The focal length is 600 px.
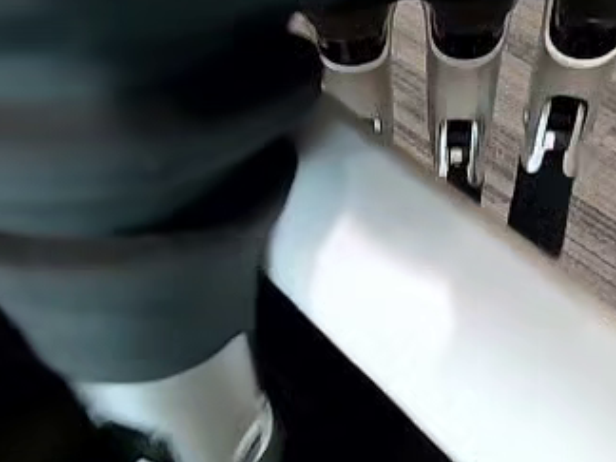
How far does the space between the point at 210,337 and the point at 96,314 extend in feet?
0.049

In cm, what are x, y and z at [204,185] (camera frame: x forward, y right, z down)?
(6.3, -1.0, -0.4)

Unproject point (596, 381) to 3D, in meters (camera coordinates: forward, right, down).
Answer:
(0.063, 0.033, 0.017)

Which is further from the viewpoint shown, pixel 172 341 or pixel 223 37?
pixel 172 341

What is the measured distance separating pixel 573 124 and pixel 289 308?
0.232 ft

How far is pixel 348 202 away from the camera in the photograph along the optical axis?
0.077 metres

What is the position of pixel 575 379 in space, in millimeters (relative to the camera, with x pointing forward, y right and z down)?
(63, 30, 17)

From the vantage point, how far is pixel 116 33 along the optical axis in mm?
48

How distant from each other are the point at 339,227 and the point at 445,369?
2.3cm

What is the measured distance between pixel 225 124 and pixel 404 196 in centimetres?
2.6

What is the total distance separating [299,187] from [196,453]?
45 millimetres

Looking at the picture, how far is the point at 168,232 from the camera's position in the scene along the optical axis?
0.215ft

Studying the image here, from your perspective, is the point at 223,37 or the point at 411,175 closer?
the point at 223,37

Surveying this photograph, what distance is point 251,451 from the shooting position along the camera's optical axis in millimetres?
98

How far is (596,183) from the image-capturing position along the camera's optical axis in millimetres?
555

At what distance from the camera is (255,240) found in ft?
0.238

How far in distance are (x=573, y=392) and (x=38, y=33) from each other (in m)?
0.060

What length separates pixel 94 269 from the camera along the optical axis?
0.065 metres

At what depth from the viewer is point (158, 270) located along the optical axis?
0.220 feet

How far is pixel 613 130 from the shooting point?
0.566m
